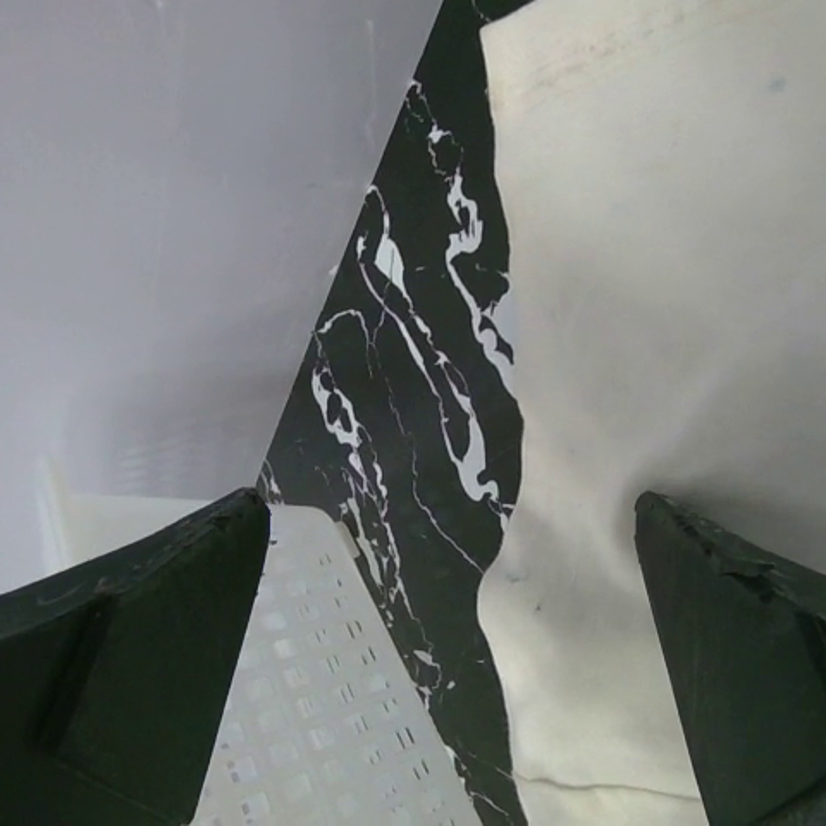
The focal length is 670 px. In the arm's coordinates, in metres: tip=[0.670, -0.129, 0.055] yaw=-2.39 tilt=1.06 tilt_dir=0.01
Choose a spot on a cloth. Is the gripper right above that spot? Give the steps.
Cloth: pixel (754, 190)
Where the gripper would land: (563, 477)
Gap right in the image ≈ 0.044 m
Gap up in the image ≈ 0.066 m
Image right, in the arm's axes = (cos(yaw), sin(yaw)) = (cos(-2.39), sin(-2.39)) = (-0.731, -0.683)
Image up, in the arm's axes = (-sin(yaw), cos(yaw)) = (0.683, -0.731)
Move = gap right × image right + gap up × image up = 0.044 × (-0.731, -0.683) + 0.066 × (0.683, -0.731) = (0.013, -0.078) m
Target = tip + move = (0.670, -0.129) + (0.013, -0.078) = (0.683, -0.207) m
Length of the move = √(0.013² + (-0.078)²) = 0.079 m
Lined up (within 0.02 m)? 0.079 ≥ 0.02, so no
